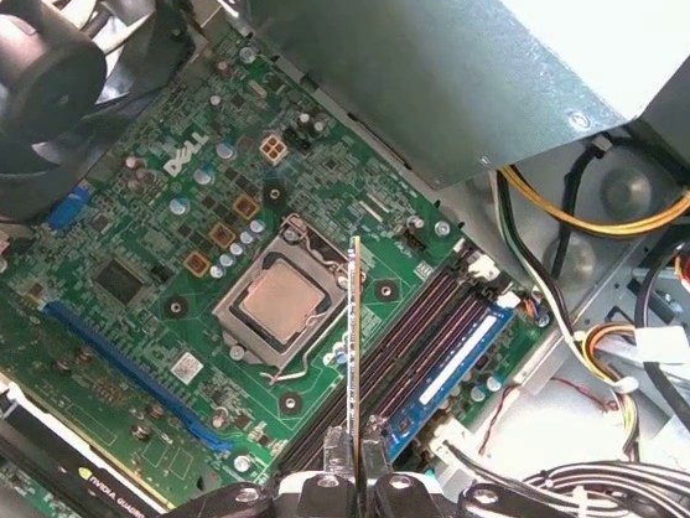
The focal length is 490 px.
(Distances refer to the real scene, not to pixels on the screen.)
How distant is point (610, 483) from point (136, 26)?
0.257 metres

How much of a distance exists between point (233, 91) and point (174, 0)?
0.092m

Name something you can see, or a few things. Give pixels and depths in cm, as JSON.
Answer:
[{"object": "board", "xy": [141, 264], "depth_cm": 23.9}, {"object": "socket", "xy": [278, 301], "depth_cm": 24.2}]

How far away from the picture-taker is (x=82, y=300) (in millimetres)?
236

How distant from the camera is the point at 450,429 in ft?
0.781

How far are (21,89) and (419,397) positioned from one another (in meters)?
0.204

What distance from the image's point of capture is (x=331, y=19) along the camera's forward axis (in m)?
0.181

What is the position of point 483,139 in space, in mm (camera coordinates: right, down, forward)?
(49, -42, 176)

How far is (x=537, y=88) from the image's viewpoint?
0.130 m

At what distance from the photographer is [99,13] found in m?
0.182

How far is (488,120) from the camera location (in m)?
0.163

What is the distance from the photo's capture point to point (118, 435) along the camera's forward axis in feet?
0.597

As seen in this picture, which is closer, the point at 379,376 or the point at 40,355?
the point at 40,355

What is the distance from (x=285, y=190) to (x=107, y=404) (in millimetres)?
126

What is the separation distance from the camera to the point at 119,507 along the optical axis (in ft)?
0.565

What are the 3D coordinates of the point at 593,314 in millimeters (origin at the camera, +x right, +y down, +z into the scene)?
(137, 30, 275)

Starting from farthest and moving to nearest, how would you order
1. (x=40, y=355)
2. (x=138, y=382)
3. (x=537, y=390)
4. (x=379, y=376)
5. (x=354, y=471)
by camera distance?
1. (x=537, y=390)
2. (x=379, y=376)
3. (x=138, y=382)
4. (x=40, y=355)
5. (x=354, y=471)

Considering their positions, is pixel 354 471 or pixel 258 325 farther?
pixel 258 325
